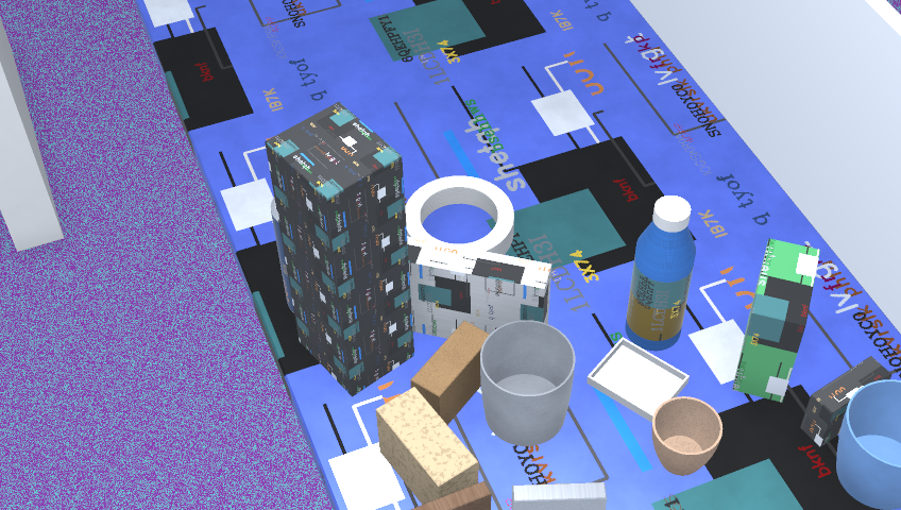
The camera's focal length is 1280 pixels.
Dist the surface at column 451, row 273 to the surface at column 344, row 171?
18 cm.
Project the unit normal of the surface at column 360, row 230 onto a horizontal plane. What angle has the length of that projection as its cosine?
0 deg.
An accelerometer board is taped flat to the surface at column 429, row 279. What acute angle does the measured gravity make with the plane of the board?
0 deg.
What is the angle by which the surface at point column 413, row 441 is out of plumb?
90 deg.
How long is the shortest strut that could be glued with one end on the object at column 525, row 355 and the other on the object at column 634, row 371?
3 cm.
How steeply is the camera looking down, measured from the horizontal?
49 deg.
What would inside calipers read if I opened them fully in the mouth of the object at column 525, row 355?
8 cm.
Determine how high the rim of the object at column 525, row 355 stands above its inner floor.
7 cm.
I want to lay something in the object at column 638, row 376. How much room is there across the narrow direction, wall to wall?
5 cm.
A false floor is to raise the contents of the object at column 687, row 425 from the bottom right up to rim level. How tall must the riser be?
4 cm.
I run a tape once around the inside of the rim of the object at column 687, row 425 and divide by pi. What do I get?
5 cm.
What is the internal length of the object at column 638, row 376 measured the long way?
7 cm.
